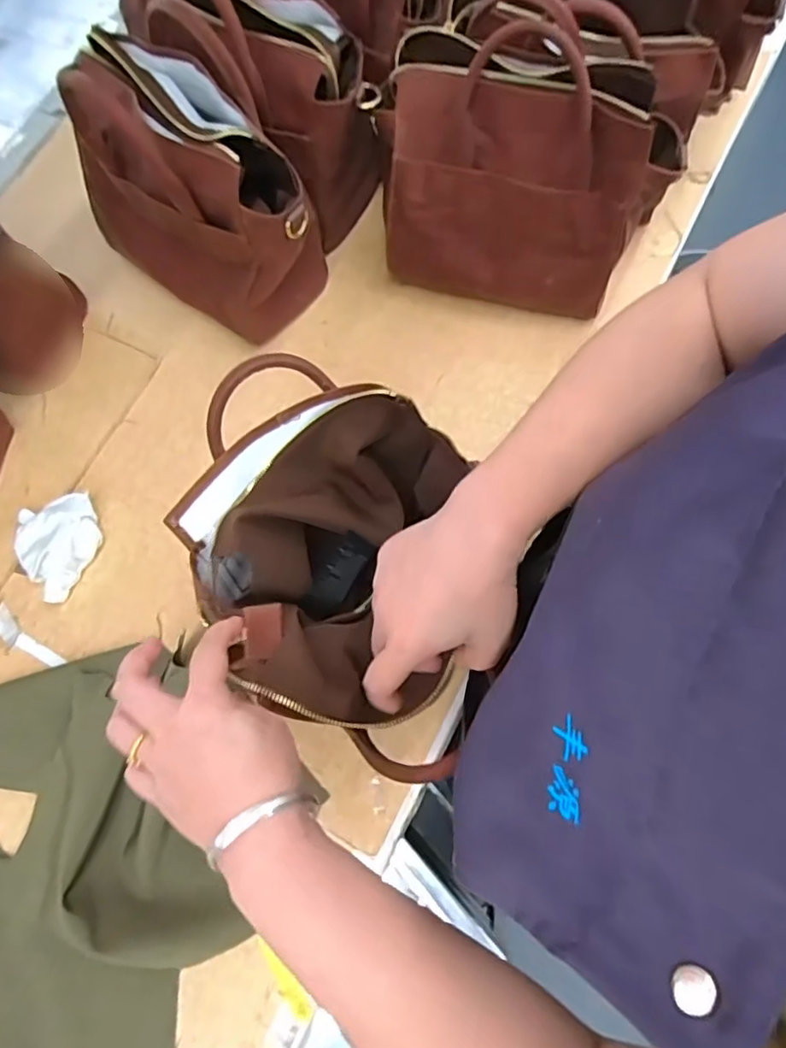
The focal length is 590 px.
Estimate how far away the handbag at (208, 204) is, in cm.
59.3
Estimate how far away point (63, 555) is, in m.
0.569
